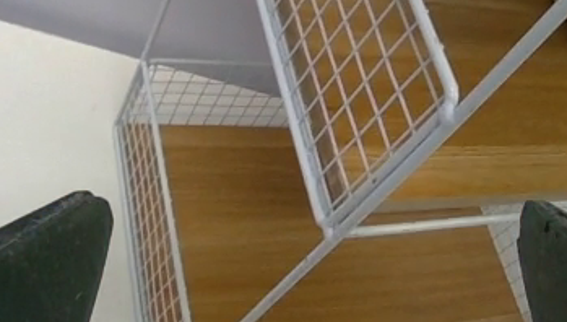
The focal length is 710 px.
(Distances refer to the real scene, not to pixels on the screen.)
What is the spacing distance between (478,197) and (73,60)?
356 millimetres

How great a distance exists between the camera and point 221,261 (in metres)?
0.474

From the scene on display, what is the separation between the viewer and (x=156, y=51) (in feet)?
1.777

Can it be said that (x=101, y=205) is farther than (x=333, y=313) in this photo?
No

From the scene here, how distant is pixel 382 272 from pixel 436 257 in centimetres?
5.3

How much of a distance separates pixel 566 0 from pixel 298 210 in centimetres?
38.0

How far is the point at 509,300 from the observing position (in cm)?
55.2

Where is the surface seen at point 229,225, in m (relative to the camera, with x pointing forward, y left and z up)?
(0.490, 0.036, -0.044)

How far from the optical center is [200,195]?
0.492 meters

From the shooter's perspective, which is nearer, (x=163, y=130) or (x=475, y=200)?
(x=475, y=200)

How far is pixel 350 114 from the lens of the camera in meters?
0.250

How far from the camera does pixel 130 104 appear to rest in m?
0.499

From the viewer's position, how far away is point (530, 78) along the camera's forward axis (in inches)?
12.13

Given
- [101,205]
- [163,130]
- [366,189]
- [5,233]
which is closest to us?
[5,233]

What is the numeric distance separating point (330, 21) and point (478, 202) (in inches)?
3.57

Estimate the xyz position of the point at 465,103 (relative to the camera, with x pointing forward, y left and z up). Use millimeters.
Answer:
(177, -47, 15)

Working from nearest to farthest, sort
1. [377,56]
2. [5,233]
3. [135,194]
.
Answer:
1. [5,233]
2. [377,56]
3. [135,194]

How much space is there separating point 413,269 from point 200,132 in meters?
0.189

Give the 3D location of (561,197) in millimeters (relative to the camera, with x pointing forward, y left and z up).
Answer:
(285, -116, -15)

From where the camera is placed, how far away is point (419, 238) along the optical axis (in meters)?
0.548

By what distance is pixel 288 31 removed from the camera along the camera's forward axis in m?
0.273

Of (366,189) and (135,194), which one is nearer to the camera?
(366,189)

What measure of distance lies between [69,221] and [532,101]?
0.227 meters
